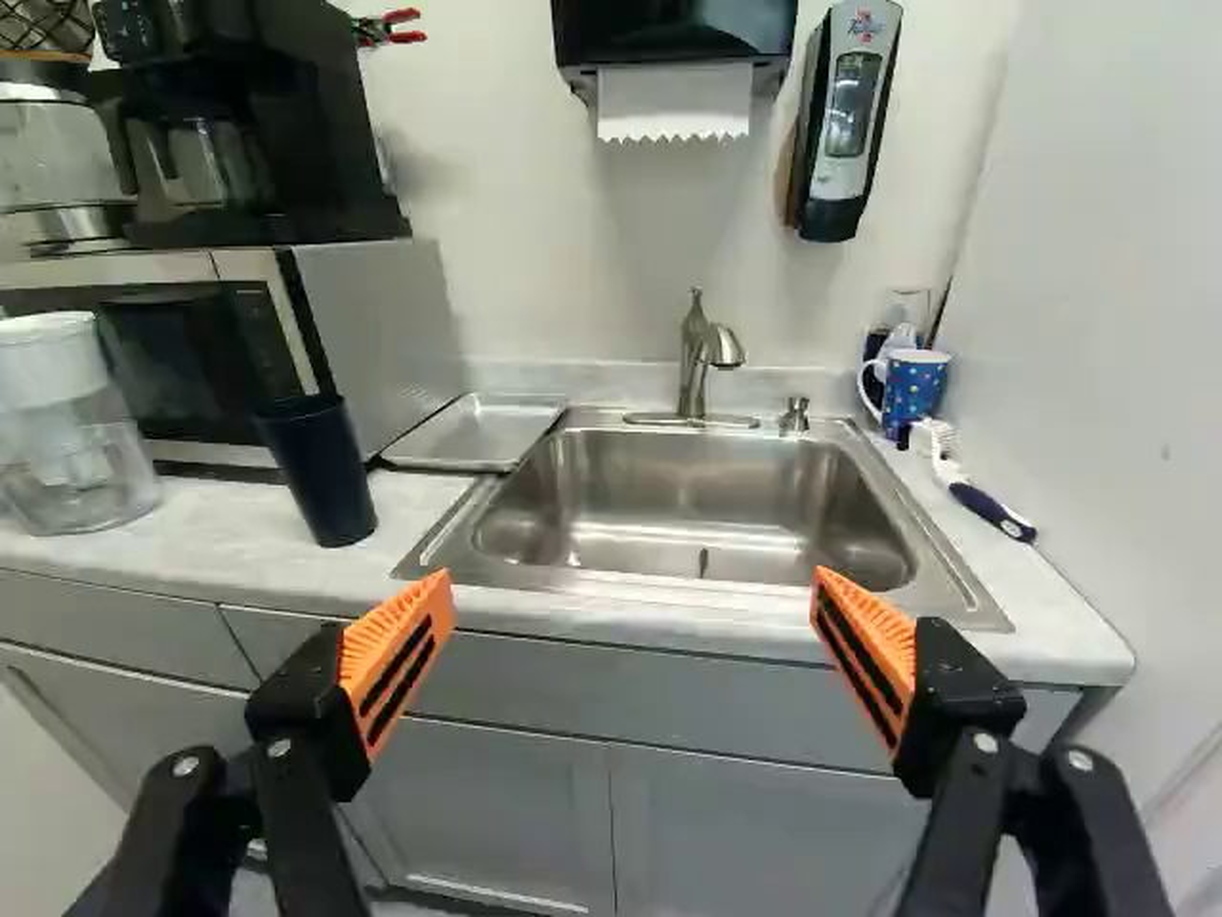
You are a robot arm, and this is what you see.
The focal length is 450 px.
Question: Order the tray and the microwave by distance to the camera: which is closest?
Answer: the microwave

Question: Out of the counter and the faucet, which one is the farther away?
Answer: the faucet

Question: Can you see whether the sink or the dark blue cup is farther from the camera?
Answer: the sink

Question: Could you work out the distance between the counter and the microwave?
Answer: 0.361 meters

Question: Give me the depth of the spotted mug.
Answer: 0.729 meters

Question: What would the dark blue cup measure tip to tip?
Answer: 0.179 meters

